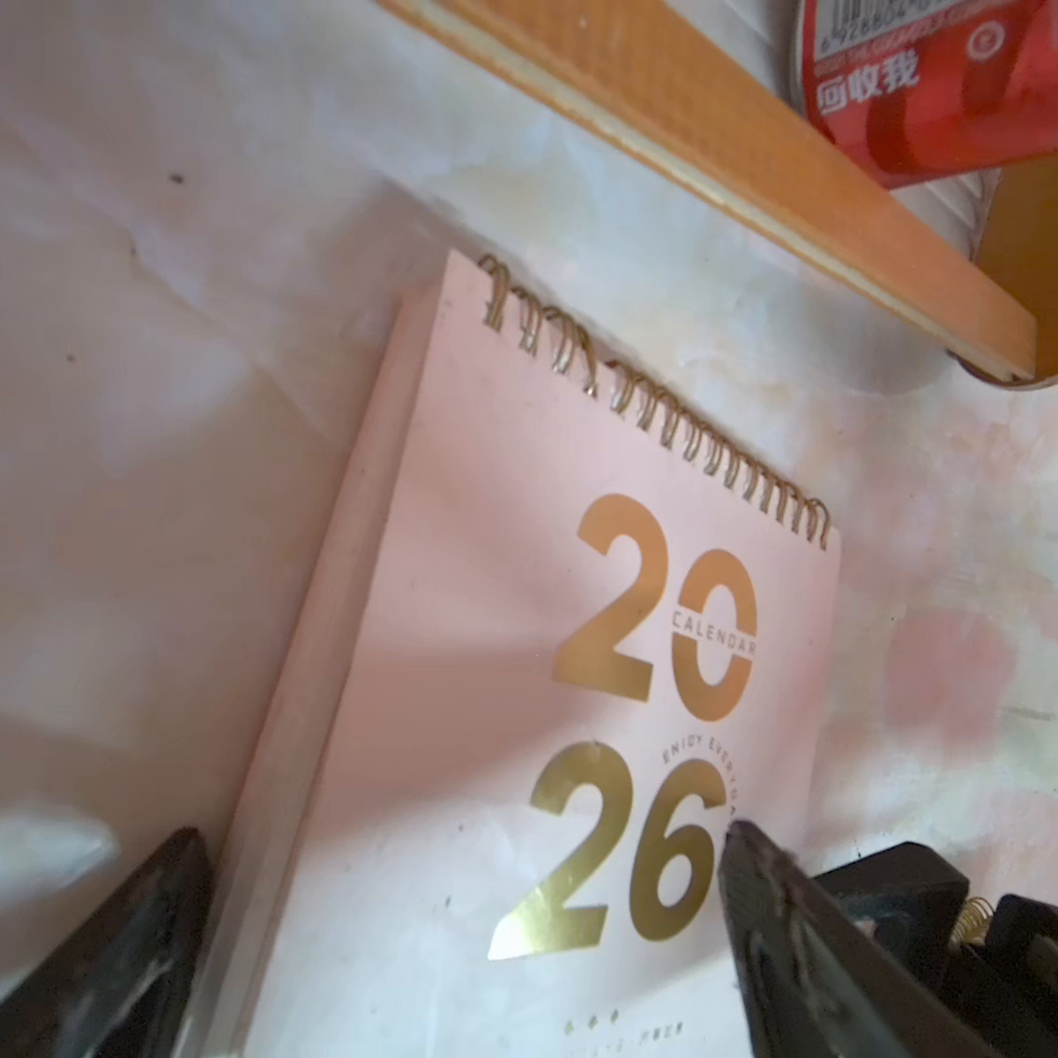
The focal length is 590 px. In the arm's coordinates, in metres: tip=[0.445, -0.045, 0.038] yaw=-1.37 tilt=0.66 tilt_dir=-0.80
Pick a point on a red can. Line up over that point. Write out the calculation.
Red can: pixel (940, 85)
Spot straight below the gripper: (426, 820)
Gap right in the picture ≈ 0.111 m
Gap up in the picture ≈ 0.129 m
Picture right, in the arm's axes = (cos(yaw), sin(yaw)) = (cos(-1.37), sin(-1.37)) = (0.199, -0.980)
Picture up, in the arm's axes = (-sin(yaw), cos(yaw)) = (0.980, 0.199)
Move = gap right × picture right + gap up × picture up = 0.111 × (0.199, -0.980) + 0.129 × (0.980, 0.199) = (0.149, -0.083) m
New position = tip + move = (0.445, -0.045) + (0.149, -0.083) = (0.594, -0.128) m
Length of the move = √(0.149² + (-0.083)²) = 0.171 m
Lined up before the move (within 0.02 m)? 0.171 ≥ 0.02, so no
